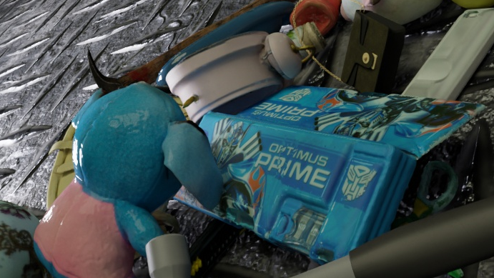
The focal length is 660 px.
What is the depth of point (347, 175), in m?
0.502
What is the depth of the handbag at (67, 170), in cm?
72.0
